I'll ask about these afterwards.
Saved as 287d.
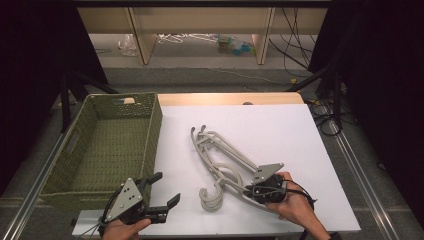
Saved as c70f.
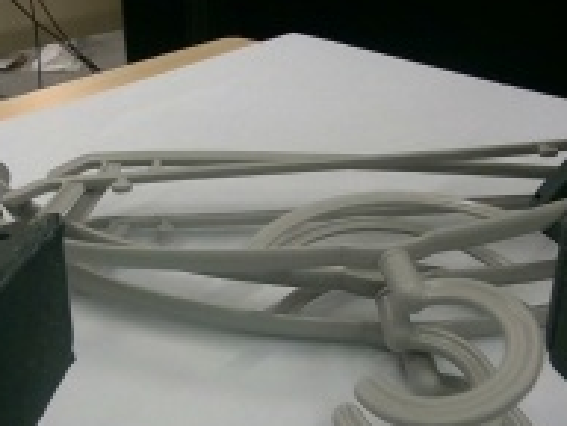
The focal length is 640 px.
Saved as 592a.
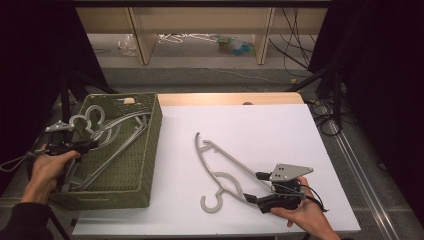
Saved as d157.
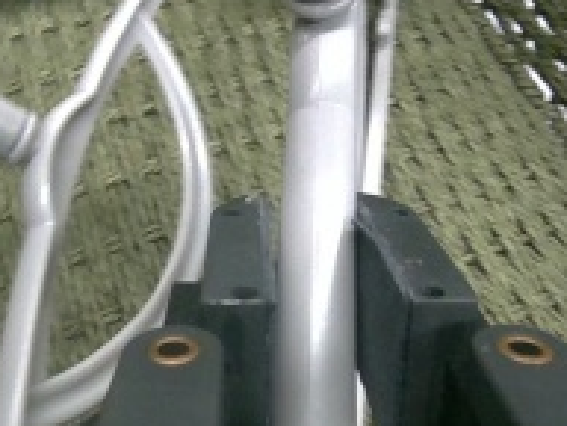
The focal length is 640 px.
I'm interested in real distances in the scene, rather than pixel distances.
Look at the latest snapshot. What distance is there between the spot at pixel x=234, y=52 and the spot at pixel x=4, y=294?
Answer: 0.131 m.
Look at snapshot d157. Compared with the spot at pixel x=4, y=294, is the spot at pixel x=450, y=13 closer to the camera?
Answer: No.
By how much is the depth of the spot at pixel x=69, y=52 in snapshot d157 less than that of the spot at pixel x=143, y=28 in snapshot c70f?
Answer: 1.291 m.
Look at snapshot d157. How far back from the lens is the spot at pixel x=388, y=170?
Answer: 0.245 m.
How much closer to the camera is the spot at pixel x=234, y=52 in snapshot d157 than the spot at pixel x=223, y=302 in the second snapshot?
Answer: 0.050 m.
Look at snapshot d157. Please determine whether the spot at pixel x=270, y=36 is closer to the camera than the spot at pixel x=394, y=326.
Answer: No.
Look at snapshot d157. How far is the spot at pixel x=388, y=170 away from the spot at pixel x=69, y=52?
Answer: 0.135 m.
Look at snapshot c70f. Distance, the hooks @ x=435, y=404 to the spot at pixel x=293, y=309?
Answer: 0.099 m.
